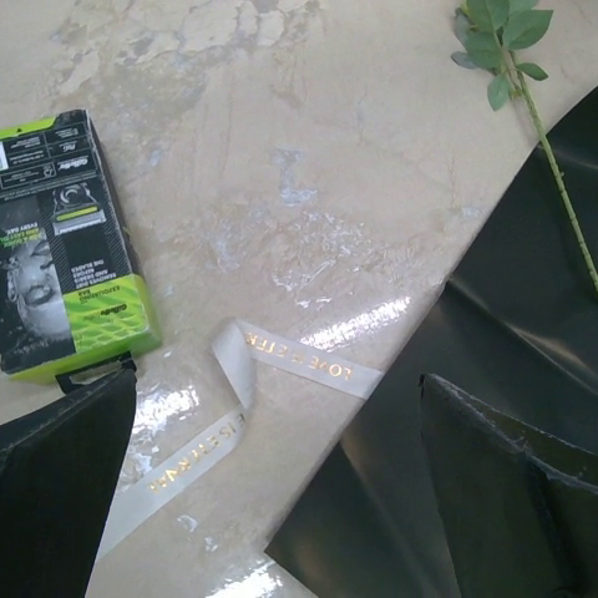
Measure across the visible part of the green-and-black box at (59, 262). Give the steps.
True size ≈ 18.4 cm
Endpoints: (26, 124), (84, 366)
Size in pixels = sqrt((84 - 26)^2 + (366 - 124)^2) = 249 px
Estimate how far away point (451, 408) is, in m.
0.12
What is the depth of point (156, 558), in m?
0.34
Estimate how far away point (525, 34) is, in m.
0.43
